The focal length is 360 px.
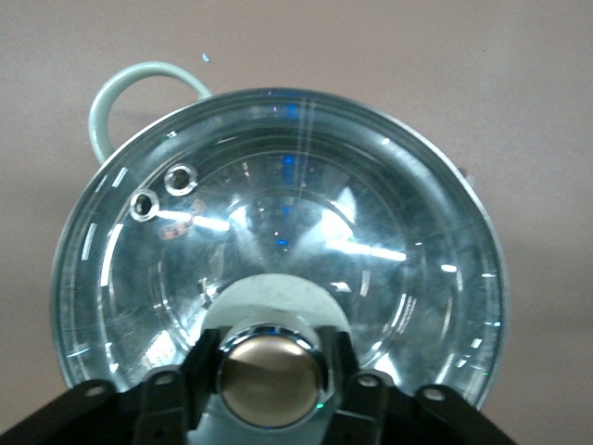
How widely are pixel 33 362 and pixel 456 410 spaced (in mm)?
382

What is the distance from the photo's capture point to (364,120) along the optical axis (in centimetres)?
17.4

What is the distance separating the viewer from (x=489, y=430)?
92 mm

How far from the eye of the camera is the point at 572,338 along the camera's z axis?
1.106 ft

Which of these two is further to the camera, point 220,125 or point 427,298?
point 427,298

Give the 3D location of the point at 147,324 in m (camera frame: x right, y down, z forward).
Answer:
(-0.089, 0.058, 0.211)

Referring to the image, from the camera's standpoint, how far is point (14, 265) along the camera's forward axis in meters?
0.322

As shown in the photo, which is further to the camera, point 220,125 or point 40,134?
point 40,134

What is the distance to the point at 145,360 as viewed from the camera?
0.211m

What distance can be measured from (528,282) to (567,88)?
0.568 feet

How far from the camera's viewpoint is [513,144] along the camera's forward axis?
1.027 feet

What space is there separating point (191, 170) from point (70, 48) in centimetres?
20.8

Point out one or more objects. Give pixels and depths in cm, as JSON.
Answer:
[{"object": "copper-coloured knob", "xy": [269, 382], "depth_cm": 13.3}]

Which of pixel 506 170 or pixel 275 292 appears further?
pixel 506 170

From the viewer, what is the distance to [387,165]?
18.7cm

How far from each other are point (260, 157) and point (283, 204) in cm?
2.9

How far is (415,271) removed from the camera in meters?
0.206

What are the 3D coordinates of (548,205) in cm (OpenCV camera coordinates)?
(22.5, -1.9, 32.1)
